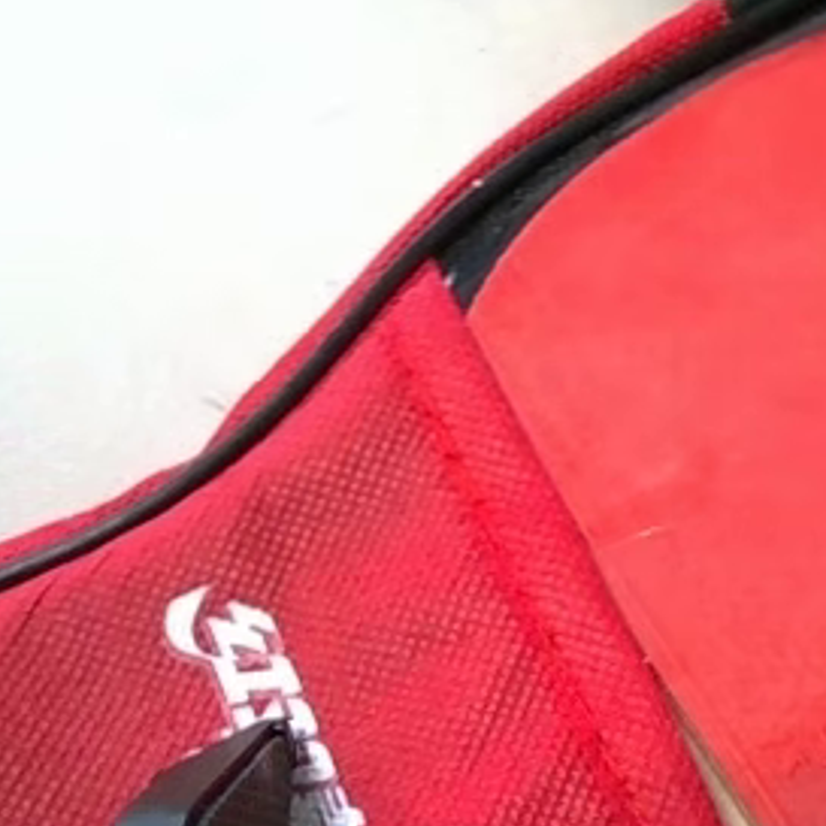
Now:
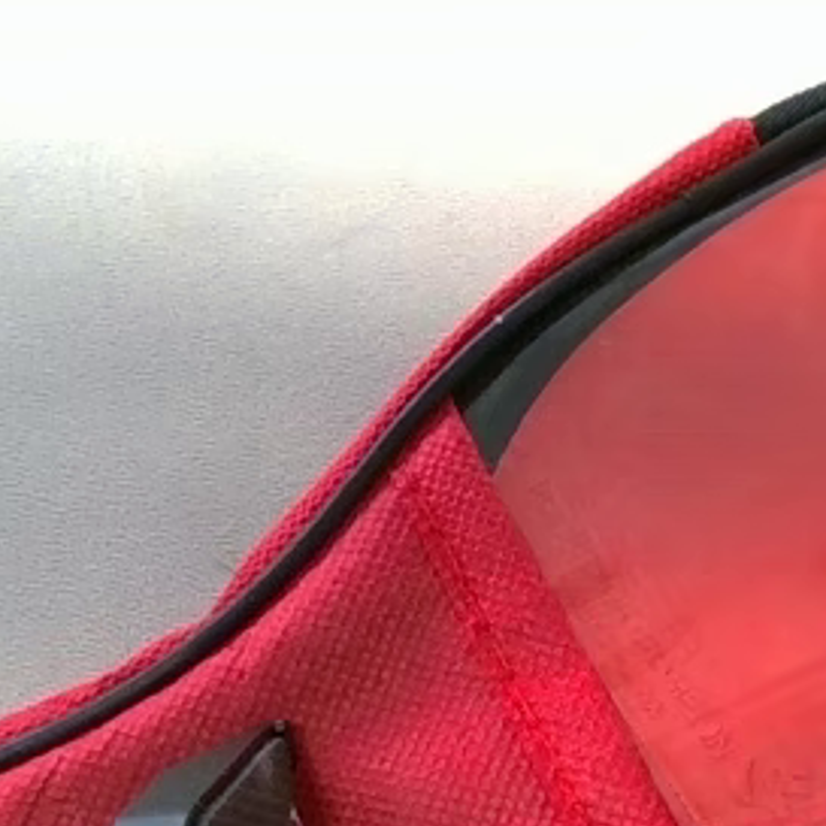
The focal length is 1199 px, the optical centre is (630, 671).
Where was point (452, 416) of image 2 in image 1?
[430, 269]
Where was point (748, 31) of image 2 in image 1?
out of view
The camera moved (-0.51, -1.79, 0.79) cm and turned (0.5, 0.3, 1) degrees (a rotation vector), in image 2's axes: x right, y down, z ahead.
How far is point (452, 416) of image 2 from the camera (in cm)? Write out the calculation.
Same point in image 1: (430, 269)
Lens distortion: small
Without the rotation = (430, 269) rotated by (-0.5, -0.3, -1) degrees = (417, 284)
Disparity in y = 284 − 416 = -132 px
Pixels from centre = 284 − 671 = -387 px
Depth = (focal length × move down − pixels from centre × move ahead) ÷ disparity = (1199 × (-1.79) − (-387) × 0.79) ÷ (-132) = (-2146.21 − (-305.73)) ÷ (-132) = -1840.48 ÷ (-132) = 13.9 cm
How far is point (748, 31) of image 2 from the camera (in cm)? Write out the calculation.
Same point in image 1: out of view, so can't triangulate
Depth by eye ≈ 17.1 cm
